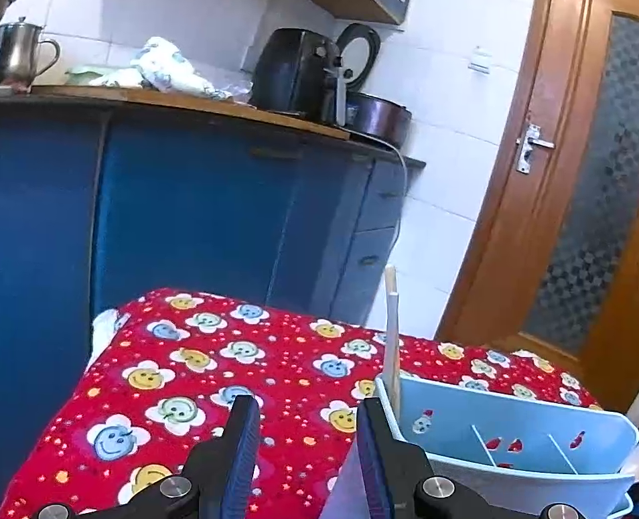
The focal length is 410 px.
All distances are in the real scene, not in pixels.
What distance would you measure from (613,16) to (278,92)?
124.9 centimetres

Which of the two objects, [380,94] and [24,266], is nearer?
[24,266]

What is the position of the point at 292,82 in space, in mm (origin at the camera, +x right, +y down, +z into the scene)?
(-72, -490, 1070)

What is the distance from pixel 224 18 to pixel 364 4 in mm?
521

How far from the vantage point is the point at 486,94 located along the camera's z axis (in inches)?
53.10

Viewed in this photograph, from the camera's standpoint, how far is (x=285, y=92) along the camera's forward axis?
1.082m

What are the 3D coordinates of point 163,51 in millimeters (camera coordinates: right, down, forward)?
(-265, -368, 619)

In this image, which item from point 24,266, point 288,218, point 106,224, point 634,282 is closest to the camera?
point 24,266

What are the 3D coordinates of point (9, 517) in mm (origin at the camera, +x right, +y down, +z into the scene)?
(-163, 130, 138)

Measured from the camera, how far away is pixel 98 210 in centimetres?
50.5

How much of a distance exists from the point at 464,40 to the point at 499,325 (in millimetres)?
1083

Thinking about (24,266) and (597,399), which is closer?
(24,266)

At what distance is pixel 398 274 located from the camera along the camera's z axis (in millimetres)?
1621

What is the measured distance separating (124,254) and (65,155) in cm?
18.5

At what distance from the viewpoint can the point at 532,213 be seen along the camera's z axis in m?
1.306

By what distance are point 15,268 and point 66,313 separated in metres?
0.117

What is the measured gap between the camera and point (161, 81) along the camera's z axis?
57.0 centimetres

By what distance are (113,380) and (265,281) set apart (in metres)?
0.669

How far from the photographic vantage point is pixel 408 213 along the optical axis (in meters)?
1.571

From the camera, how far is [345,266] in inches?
50.86

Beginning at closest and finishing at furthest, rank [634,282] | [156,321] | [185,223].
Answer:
[156,321]
[185,223]
[634,282]

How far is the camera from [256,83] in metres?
1.131

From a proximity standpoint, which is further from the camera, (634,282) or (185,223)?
(634,282)
